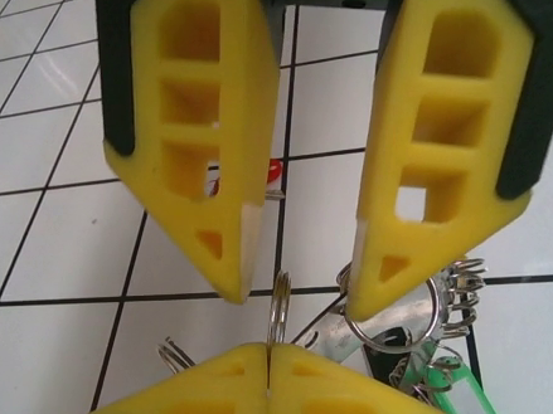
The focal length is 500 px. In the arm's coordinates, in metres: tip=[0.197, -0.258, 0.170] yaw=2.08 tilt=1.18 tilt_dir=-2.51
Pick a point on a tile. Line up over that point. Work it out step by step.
Tile: pixel (30, 385)
Spot straight below the gripper: below the picture
Offset right in the picture ≈ -0.194 m
Offset up in the picture ≈ 0.065 m
Picture right, in the arm's axes = (cos(yaw), sin(yaw)) = (cos(2.08), sin(2.08)) = (-0.487, 0.873)
Picture up, in the arm's axes = (-sin(yaw), cos(yaw)) = (-0.873, -0.487)
Move = offset right × picture right + offset up × picture up = -0.194 × (-0.487, 0.873) + 0.065 × (-0.873, -0.487) = (0.038, -0.201) m
Goal = tip + move = (0.197, -0.258) + (0.038, -0.201) = (0.235, -0.459) m
Distance to move = √(0.038² + (-0.201)²) = 0.205 m
Already lined up (within 0.02 m)? 0.205 ≥ 0.02, so no
